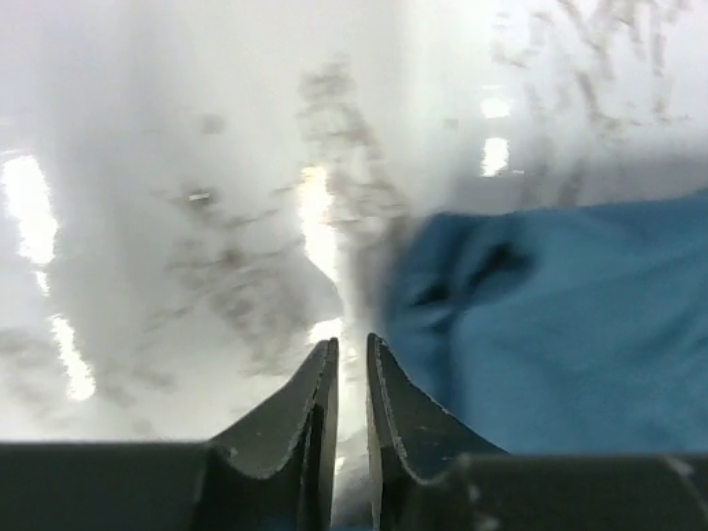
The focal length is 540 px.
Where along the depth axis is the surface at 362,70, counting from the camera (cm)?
Depth: 14 cm.
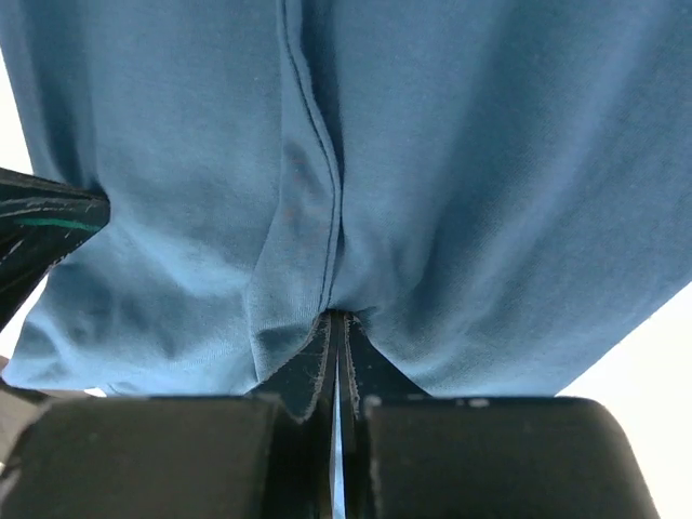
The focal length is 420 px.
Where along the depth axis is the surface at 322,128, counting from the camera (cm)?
Depth: 11 cm.
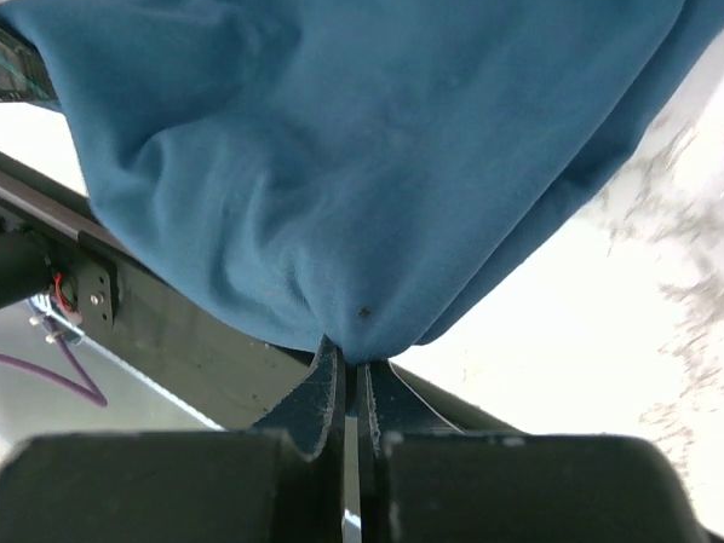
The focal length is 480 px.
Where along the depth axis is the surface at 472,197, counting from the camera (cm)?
Depth: 16 cm.
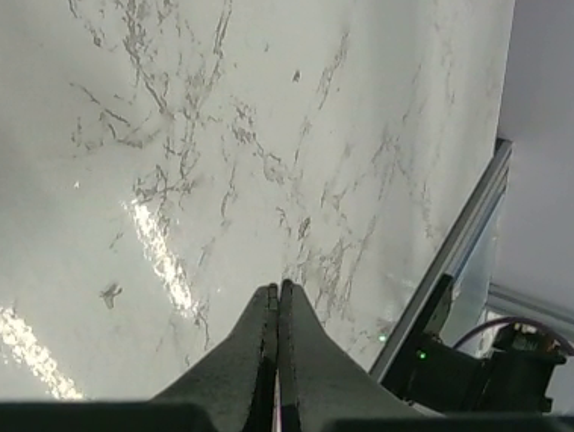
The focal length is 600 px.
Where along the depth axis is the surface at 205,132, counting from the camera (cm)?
Depth: 21 cm.
